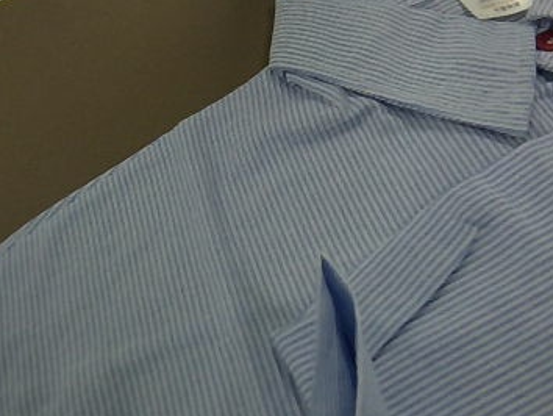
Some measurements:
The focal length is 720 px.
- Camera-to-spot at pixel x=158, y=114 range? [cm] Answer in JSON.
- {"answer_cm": 31.7}
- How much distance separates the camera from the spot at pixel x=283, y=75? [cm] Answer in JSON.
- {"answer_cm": 31.0}
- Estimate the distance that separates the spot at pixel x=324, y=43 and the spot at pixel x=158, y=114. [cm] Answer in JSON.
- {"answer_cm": 7.9}
